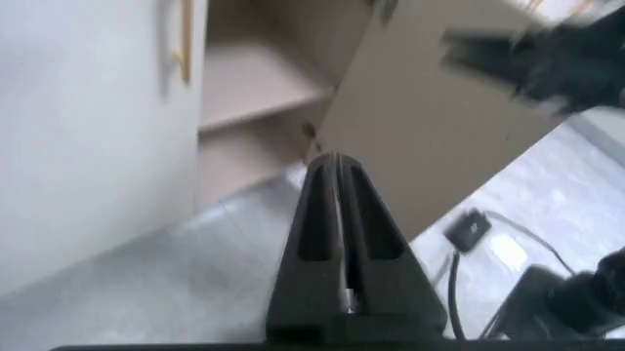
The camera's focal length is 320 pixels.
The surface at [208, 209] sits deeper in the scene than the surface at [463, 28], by 412 mm.
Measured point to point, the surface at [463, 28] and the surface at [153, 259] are 859 mm apart.
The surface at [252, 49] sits 792 mm from the camera.
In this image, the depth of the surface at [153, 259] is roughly 815 mm.
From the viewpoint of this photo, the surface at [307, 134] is 932 mm away.
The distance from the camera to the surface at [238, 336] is 771 mm.
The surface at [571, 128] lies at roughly 2185 mm from the camera.
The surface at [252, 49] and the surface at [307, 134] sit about 274 mm from each other.
